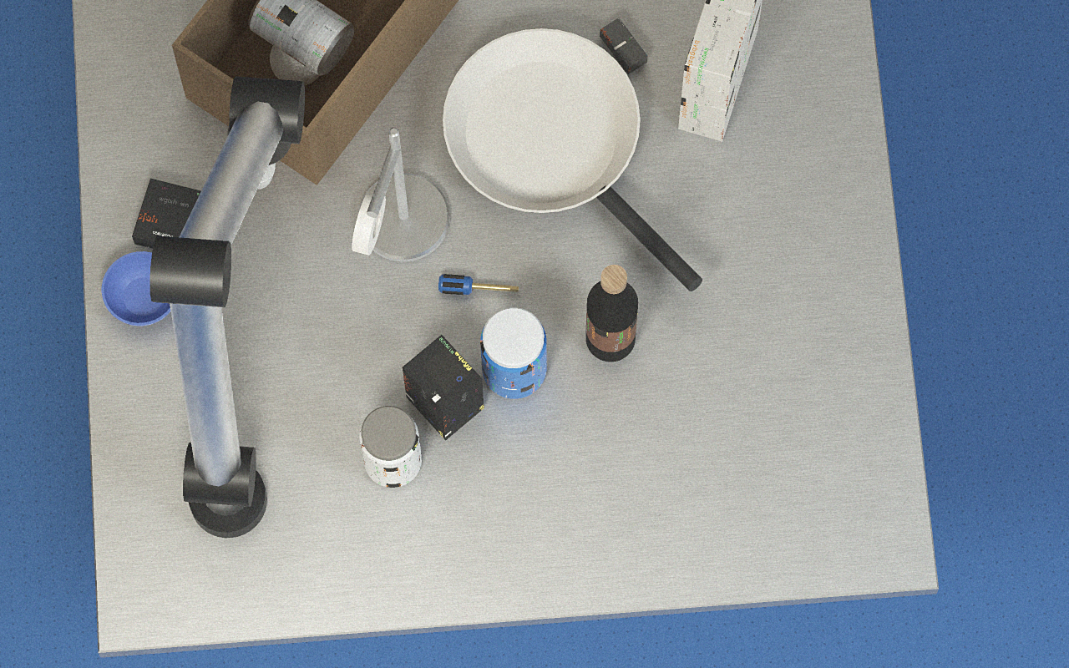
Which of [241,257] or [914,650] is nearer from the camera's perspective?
[241,257]

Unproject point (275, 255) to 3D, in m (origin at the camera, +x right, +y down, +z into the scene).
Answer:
(-0.315, -0.095, 4.228)

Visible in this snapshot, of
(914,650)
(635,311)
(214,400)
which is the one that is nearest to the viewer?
(214,400)

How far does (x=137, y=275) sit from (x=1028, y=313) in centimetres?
148.6

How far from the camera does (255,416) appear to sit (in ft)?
13.671

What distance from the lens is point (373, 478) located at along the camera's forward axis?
4126 millimetres

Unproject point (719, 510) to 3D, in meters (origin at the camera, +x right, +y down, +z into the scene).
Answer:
(0.219, 0.209, 4.129)

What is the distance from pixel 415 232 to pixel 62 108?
1.138 meters

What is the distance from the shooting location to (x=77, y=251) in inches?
201.66

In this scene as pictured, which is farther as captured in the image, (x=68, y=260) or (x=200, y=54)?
(x=68, y=260)

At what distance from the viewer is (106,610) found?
4095mm

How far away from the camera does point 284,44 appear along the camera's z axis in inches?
164.74

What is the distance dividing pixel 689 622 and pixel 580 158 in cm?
94.4

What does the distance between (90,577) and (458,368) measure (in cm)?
111.1

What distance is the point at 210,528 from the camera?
4093 mm

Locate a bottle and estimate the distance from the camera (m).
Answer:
[611, 316], 4.038 m

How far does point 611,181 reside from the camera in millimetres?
4208

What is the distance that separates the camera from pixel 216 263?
141.29 inches
